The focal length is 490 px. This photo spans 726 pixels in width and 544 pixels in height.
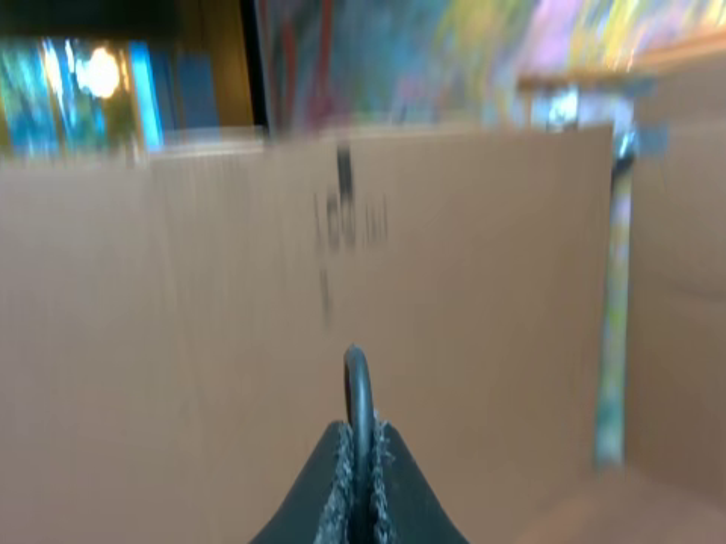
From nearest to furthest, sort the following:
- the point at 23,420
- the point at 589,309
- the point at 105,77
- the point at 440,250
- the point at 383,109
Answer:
the point at 23,420
the point at 440,250
the point at 589,309
the point at 383,109
the point at 105,77

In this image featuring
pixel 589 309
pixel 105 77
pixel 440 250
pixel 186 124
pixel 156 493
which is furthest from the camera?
pixel 186 124

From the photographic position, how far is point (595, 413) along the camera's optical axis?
1056 millimetres

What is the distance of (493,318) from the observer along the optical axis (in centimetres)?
83.8

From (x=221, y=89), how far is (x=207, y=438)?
2544 millimetres

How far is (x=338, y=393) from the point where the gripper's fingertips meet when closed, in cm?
60.9

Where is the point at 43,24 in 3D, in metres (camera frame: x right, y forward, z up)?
(-1.561, 2.399, 1.208)

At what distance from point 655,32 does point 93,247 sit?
102.5 centimetres

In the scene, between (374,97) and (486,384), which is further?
(374,97)

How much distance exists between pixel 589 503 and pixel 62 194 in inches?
41.97

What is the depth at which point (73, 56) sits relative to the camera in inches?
97.50

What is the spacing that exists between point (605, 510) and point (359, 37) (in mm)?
1558

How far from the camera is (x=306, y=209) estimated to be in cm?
63.1

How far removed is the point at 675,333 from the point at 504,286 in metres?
0.401

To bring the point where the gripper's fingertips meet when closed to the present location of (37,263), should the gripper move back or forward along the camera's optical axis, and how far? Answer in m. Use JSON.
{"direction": "forward", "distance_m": 0.392}

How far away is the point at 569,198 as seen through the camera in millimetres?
913

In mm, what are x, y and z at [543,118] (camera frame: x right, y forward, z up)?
(415, 1119, 352)

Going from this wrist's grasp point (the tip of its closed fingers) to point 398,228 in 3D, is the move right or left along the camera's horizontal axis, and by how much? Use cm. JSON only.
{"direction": "right", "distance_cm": 5.1}

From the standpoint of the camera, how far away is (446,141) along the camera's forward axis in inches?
29.15

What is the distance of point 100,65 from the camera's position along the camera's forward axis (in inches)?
100.23

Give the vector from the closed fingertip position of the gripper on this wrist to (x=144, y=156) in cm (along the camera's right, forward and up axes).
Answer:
(-23.3, 43.1, 15.7)

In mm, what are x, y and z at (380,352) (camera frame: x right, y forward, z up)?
(26, 718, -118)

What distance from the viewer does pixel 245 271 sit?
0.598 metres

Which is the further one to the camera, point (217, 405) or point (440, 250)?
point (440, 250)

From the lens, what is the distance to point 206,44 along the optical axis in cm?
281.3

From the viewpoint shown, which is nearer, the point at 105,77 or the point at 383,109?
the point at 383,109

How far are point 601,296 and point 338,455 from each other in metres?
1.058
